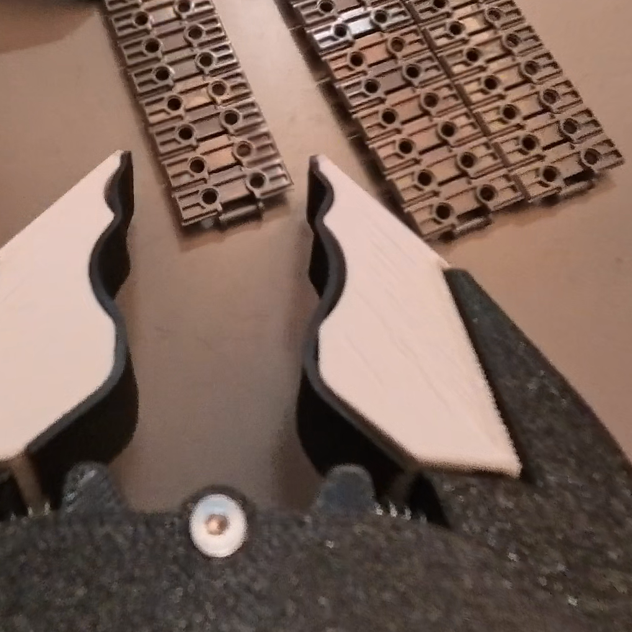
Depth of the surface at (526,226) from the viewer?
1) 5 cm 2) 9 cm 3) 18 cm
3
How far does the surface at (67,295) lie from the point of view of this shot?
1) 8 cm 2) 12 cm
1
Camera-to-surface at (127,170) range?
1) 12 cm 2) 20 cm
1
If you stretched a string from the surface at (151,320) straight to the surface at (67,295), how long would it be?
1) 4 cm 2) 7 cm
2
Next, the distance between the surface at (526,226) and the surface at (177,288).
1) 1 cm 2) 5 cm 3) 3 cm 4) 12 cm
4
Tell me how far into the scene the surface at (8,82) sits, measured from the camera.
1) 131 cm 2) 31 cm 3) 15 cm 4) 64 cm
3
